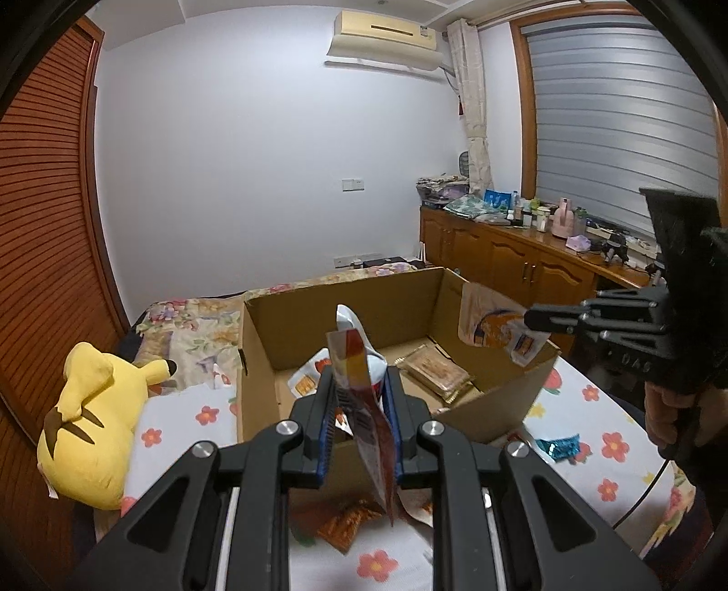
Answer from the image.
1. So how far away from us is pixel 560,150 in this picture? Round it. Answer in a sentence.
The z-distance from the camera to pixel 560,150 is 128cm.
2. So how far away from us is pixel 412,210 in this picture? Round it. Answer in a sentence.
The z-distance from the camera to pixel 412,210 is 225cm.
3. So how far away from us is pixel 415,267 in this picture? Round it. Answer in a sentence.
The z-distance from the camera to pixel 415,267 is 152cm.
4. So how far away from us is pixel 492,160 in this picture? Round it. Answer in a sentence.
The z-distance from the camera to pixel 492,160 is 182cm.
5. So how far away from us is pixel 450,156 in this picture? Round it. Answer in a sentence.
The z-distance from the camera to pixel 450,156 is 213cm.
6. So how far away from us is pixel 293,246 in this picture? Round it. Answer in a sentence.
The z-distance from the camera to pixel 293,246 is 202cm.
